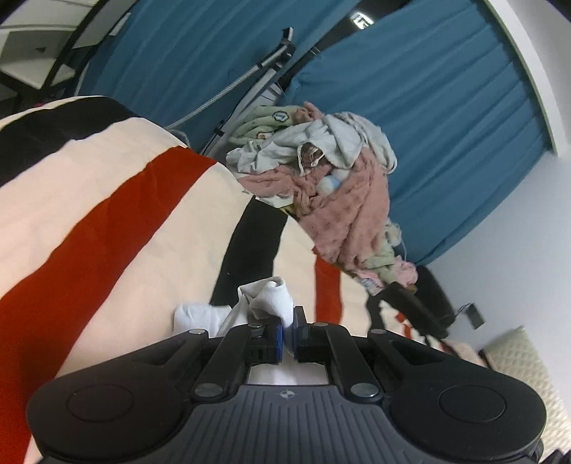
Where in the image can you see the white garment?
[271, 299]

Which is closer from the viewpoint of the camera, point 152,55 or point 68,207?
point 68,207

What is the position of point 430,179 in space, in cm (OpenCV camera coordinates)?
(103.8, -49.4, 168.3)

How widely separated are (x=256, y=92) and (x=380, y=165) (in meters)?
0.716

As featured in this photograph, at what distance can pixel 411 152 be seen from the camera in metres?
1.574

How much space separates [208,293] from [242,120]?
1229 millimetres

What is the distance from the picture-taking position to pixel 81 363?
177 mm

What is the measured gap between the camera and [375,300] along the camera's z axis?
0.790 metres

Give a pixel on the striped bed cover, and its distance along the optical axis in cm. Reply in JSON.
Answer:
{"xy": [107, 221], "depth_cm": 29.8}

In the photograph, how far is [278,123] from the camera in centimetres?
124.2

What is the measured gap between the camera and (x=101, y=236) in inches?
10.97

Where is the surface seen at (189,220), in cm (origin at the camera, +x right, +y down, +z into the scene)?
(-15.9, -4.7, 42.5)

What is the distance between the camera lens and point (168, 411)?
51 mm

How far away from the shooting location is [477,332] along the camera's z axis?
1.411 metres

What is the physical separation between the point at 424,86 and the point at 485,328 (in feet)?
5.319

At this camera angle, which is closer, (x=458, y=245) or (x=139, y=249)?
(x=139, y=249)

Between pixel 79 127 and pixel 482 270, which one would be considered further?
pixel 482 270

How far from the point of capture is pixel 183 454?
40 millimetres

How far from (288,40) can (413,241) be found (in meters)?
1.703
